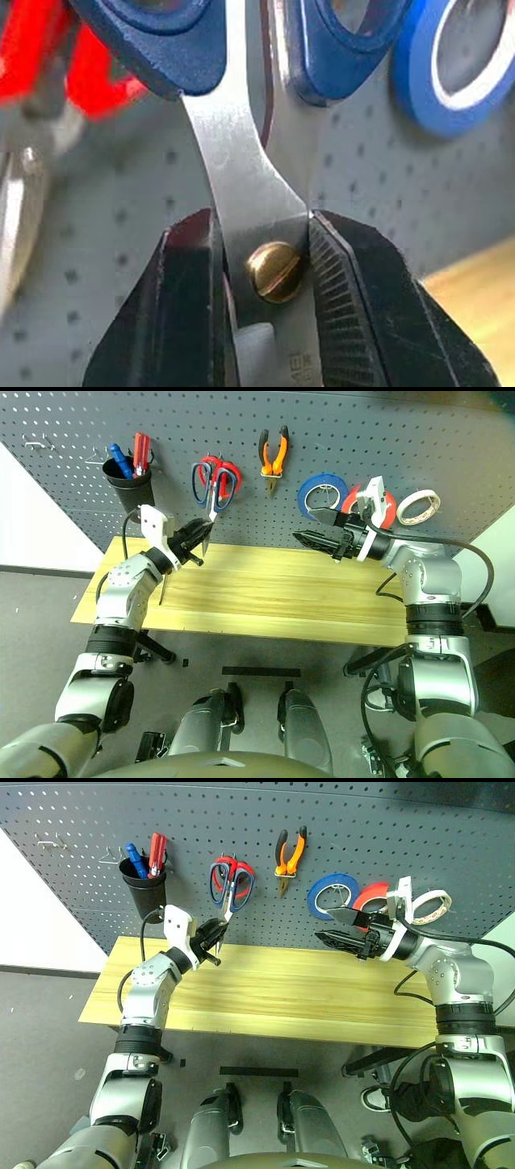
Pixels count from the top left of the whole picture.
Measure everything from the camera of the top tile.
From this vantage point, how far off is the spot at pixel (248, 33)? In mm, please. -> Relative to the camera, the spot at pixel (248, 33) sits at a depth of 97 millimetres.
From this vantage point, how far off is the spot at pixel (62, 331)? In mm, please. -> Relative to the camera, the spot at pixel (62, 331) sits at a depth of 262 millimetres.
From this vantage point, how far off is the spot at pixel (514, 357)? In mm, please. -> Relative to the camera, the spot at pixel (514, 357) sits at a depth of 389 millimetres.
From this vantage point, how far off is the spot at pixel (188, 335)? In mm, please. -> Relative to the camera, the spot at pixel (188, 335) sits at a depth of 68 millimetres.
